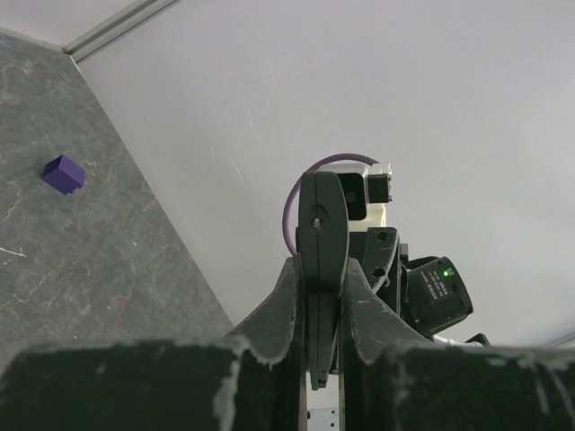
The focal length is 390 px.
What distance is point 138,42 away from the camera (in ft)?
2.64

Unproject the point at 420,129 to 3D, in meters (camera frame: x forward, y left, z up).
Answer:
(0.755, -0.268, 0.172)

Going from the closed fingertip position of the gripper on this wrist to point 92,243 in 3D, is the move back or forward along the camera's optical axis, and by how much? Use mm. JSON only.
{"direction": "forward", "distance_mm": 441}

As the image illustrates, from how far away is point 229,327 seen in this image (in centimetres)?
82.5

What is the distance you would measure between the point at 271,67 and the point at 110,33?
31.9cm

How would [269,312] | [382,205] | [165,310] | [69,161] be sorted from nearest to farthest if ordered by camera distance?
1. [269,312]
2. [382,205]
3. [69,161]
4. [165,310]

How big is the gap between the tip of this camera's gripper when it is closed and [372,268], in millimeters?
112

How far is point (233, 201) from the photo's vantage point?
0.83m

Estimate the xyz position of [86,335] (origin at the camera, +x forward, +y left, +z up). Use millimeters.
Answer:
(502, 244, -147)

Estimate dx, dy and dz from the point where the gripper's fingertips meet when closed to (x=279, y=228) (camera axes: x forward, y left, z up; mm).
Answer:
(686, 28, -9)

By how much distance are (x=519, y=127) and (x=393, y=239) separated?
0.63 metres

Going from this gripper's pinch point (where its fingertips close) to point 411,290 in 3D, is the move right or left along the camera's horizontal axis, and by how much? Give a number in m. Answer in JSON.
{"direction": "right", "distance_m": 0.093}

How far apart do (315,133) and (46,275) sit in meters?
0.51

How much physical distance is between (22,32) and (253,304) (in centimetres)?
64.5

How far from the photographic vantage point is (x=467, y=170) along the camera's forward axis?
2.476 ft

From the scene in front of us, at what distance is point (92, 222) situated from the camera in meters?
0.61

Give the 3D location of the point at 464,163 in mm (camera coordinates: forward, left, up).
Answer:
(753, -360, 105)

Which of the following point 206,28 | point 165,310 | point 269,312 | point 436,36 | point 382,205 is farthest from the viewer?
point 206,28

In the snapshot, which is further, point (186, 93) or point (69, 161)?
point (186, 93)

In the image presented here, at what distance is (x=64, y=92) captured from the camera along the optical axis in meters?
0.71

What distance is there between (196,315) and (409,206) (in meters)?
0.47

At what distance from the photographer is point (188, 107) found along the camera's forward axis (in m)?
0.81

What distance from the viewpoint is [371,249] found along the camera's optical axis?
0.26 meters

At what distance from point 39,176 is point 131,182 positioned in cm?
20.5

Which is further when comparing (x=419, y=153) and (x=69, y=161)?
(x=419, y=153)

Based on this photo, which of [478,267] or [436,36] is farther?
[478,267]

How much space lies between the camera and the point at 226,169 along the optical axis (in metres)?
0.82
